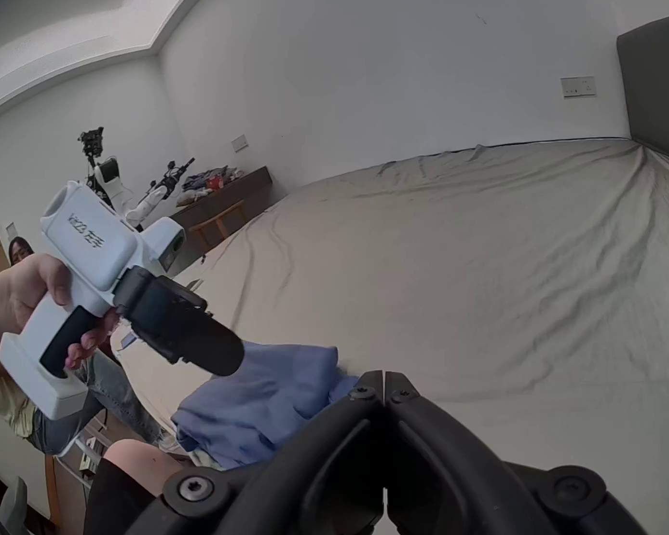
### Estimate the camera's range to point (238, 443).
About 26.1 centimeters.

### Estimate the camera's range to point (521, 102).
About 90.1 centimeters.

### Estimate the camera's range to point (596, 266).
About 27.4 centimeters.

